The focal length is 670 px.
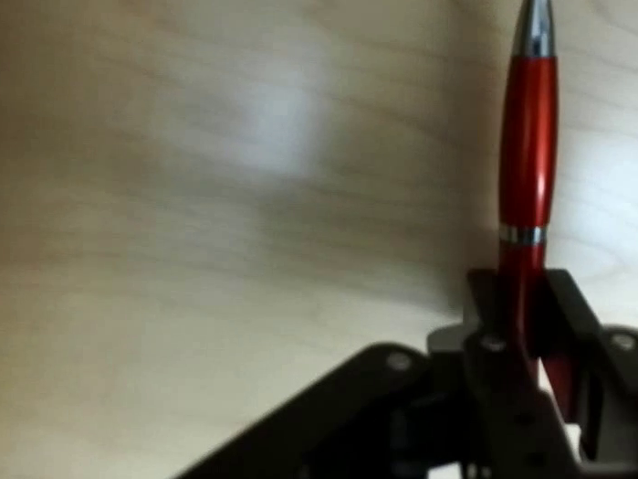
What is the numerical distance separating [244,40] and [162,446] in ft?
0.385

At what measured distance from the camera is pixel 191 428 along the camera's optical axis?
198 millimetres

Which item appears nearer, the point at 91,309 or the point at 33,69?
the point at 33,69

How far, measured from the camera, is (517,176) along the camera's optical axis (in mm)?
145

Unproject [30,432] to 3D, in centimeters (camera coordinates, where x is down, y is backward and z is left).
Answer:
(5.5, -20.0, 8.1)

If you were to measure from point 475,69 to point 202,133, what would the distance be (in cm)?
6.9

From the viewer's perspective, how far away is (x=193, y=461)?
7.96 inches

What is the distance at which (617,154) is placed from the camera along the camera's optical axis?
0.548 feet

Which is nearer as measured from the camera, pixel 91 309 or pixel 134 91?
pixel 134 91

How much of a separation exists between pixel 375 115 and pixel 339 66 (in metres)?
0.015

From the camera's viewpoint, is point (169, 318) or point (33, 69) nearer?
point (33, 69)

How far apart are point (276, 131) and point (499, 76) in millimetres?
57

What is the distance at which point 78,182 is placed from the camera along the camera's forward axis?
174mm

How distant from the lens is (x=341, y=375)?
116 mm

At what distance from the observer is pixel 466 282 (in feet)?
0.533

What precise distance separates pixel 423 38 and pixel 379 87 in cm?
1.6

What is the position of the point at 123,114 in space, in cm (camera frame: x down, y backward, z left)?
(-3.0, -16.8, 4.7)

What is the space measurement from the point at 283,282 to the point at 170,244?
3.1cm

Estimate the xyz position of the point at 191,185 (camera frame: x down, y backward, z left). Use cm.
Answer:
(-1.4, -17.4, 3.2)

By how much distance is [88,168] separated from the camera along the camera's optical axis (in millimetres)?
173

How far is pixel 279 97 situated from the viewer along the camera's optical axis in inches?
6.51
